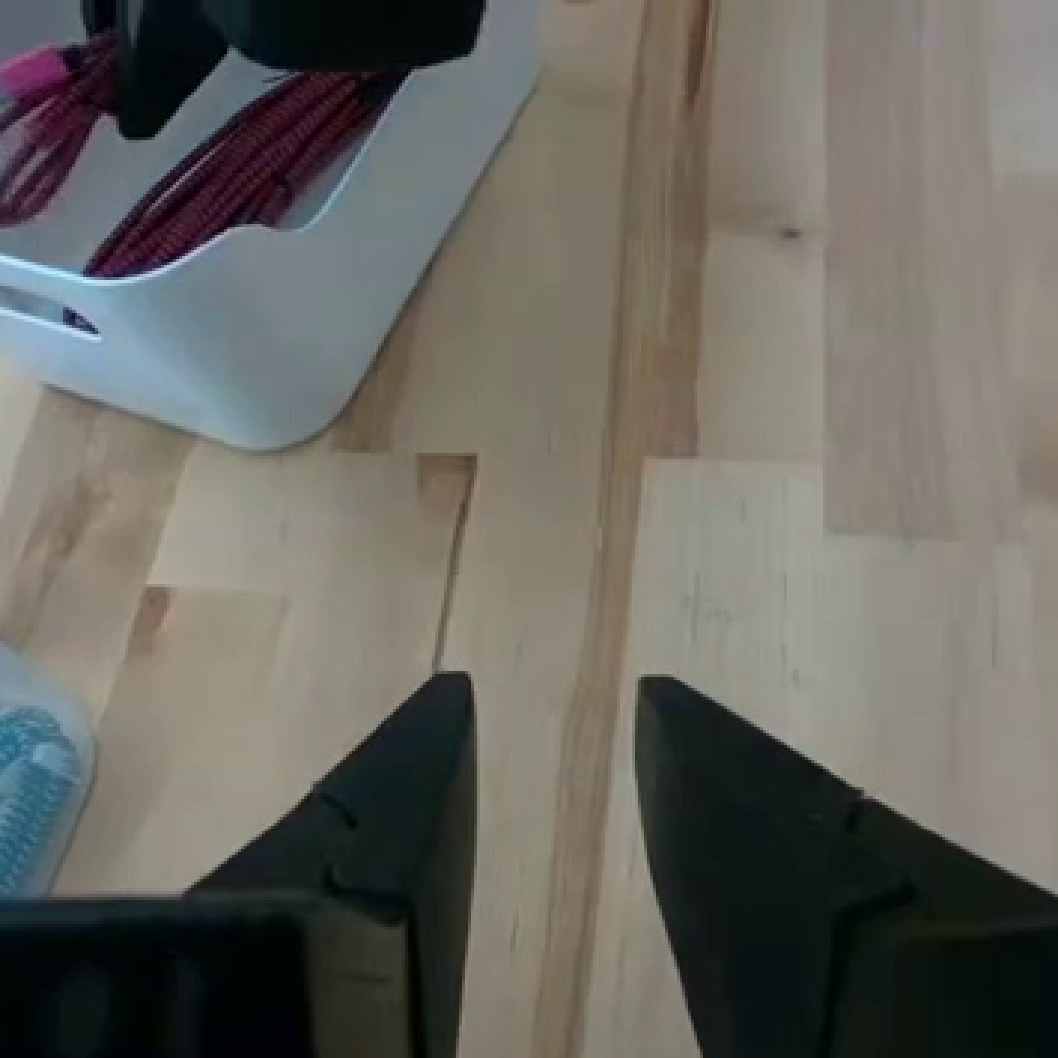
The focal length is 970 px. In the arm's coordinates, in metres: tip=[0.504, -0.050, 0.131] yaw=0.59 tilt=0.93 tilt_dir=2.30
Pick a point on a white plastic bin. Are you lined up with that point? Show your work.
White plastic bin: pixel (236, 338)
Spot straight below the gripper: (621, 921)
Offset right in the picture ≈ -0.077 m
Offset up in the picture ≈ 0.122 m
Picture right, in the arm's axes = (cos(yaw), sin(yaw)) = (cos(0.59), sin(0.59)) = (0.831, 0.556)
Picture up, in the arm's axes = (-sin(yaw), cos(yaw)) = (-0.556, 0.831)
Move = offset right * picture right + offset up * picture up = -0.077 * (0.831, 0.556) + 0.122 * (-0.556, 0.831) = (-0.132, 0.059) m
New position = tip + move = (0.504, -0.050) + (-0.132, 0.059) = (0.372, 0.009) m
Distance to move = sqrt((-0.132)^2 + 0.059^2) = 0.145 m
Lined up (within 0.02 m)? 0.145 >= 0.02, so no
